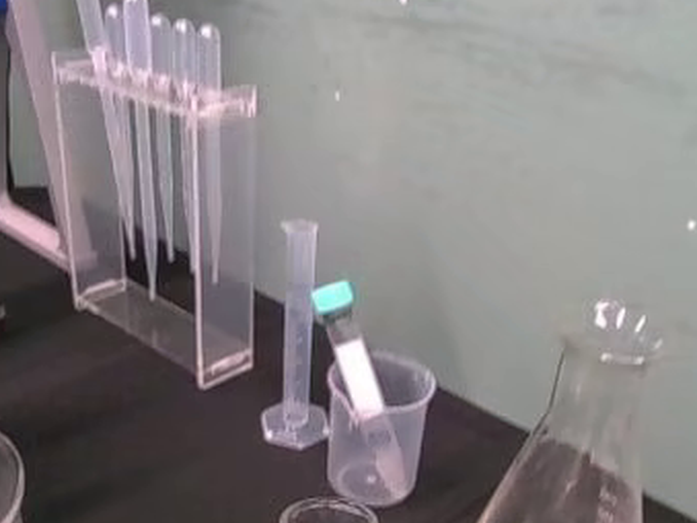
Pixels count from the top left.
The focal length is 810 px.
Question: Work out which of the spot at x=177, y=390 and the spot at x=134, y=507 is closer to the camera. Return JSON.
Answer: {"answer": "spot at x=134, y=507"}

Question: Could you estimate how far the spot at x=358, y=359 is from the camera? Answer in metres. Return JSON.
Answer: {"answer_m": 0.418}

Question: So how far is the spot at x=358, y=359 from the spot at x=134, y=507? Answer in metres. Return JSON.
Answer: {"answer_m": 0.149}

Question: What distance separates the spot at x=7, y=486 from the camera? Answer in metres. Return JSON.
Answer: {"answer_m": 0.273}

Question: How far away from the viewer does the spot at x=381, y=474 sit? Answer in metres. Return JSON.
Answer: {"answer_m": 0.425}

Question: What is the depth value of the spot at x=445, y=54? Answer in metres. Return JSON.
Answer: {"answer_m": 0.825}

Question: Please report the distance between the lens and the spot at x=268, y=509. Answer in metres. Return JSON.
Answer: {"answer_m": 0.432}

